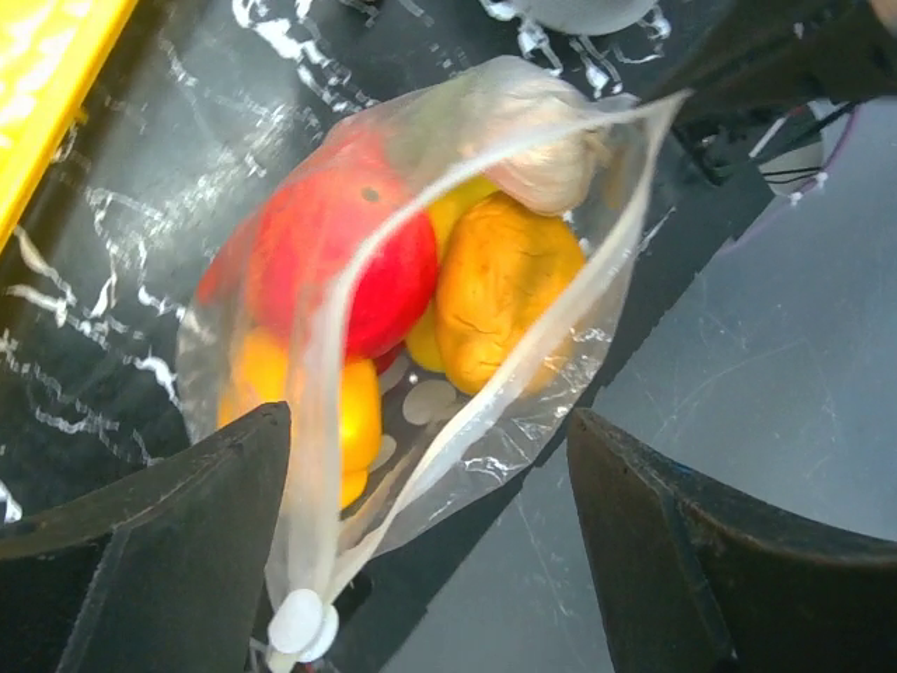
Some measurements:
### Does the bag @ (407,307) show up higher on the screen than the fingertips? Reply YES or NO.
YES

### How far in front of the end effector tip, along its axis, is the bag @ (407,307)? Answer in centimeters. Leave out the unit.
7.7

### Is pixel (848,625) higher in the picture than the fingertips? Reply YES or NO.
NO

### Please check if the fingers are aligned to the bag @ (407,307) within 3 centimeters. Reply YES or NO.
NO

